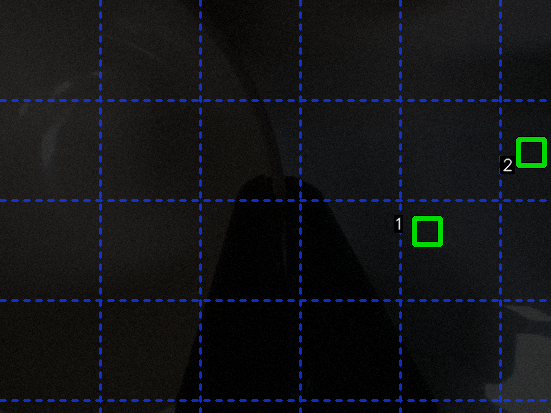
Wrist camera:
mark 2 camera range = 22 inches
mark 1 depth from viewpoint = 24 inches
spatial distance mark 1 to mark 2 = 6 inches
